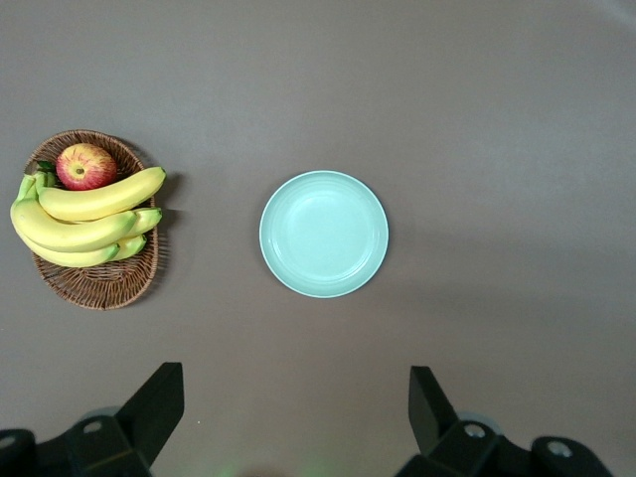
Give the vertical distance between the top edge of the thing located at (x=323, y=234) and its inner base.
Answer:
16 millimetres
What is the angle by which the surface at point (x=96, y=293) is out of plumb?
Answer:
49°
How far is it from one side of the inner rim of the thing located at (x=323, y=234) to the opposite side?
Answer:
185 millimetres
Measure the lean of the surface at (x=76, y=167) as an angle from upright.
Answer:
79°
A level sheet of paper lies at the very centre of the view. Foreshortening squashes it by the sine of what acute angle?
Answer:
81°
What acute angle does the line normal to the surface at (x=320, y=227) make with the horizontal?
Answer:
89°
